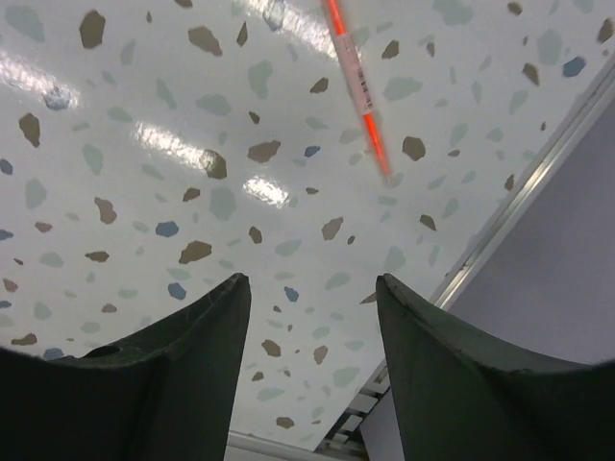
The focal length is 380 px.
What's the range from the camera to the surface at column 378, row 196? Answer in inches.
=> 10.8
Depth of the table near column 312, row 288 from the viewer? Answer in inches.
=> 11.8
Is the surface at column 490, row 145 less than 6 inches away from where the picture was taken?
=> no
